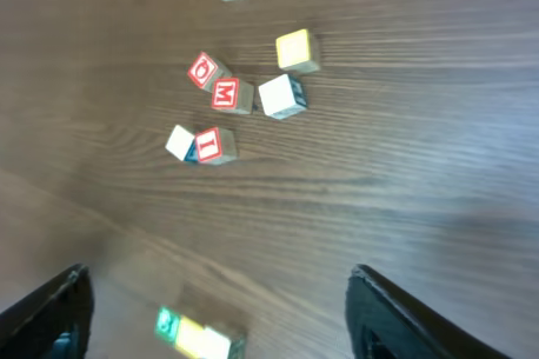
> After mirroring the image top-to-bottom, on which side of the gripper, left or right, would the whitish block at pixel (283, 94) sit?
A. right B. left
A
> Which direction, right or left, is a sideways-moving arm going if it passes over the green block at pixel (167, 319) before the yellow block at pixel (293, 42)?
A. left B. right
B
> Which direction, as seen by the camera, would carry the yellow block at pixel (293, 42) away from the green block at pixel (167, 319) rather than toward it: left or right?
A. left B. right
B
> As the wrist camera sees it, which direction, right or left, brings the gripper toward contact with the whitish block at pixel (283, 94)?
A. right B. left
A
